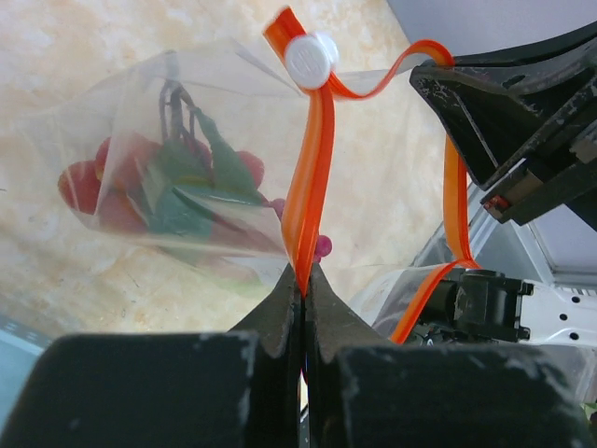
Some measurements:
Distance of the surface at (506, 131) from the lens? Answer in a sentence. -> It's 17.3 cm away.
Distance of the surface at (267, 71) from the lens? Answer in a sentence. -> It's about 41.6 cm away.
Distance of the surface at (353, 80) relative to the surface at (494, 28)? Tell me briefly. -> Somewhere around 23.0 cm.
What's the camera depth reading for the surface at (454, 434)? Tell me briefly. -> 2.9 cm or so.
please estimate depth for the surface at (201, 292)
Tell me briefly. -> About 36.5 cm.
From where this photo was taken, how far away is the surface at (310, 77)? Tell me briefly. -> Around 11.3 cm.
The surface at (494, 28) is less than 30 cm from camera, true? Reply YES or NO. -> NO
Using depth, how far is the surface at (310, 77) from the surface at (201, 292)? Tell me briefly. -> Around 29.5 cm, point to point.
